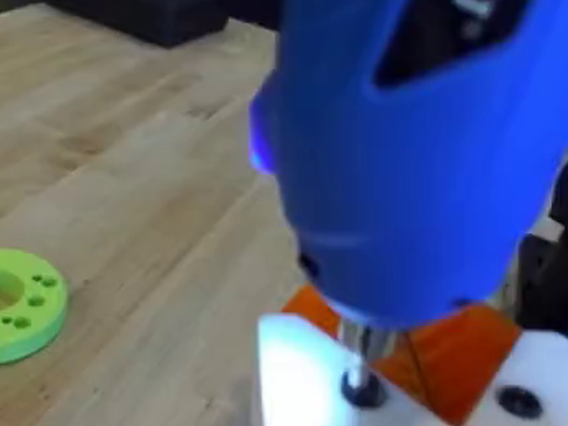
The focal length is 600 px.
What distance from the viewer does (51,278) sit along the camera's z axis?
36.9 centimetres

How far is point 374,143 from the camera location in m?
0.08

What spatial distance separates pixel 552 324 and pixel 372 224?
1.249 ft

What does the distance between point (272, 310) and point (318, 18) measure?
352 mm

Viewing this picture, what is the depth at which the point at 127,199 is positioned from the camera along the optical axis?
1.626ft

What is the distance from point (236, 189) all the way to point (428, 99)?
0.47 m

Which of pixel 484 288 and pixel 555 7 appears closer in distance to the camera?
pixel 555 7

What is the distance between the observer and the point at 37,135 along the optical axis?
0.55 m

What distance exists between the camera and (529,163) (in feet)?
0.28

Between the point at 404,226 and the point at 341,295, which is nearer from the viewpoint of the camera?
the point at 404,226

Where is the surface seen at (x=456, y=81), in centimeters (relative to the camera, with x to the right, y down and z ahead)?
(2.1, -1.6, 7.6)

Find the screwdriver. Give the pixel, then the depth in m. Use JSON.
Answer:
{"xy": [433, 120], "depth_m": 0.078}

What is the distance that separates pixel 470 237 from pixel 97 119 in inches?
22.30

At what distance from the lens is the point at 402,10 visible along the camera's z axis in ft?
0.24

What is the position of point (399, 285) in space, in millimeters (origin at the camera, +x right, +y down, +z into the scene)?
(18, 11, 95)

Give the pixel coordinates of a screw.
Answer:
(364, 392)

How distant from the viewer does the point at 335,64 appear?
3.15 inches

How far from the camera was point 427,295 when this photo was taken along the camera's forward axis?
3.79 inches

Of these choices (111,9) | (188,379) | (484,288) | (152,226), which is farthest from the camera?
(111,9)
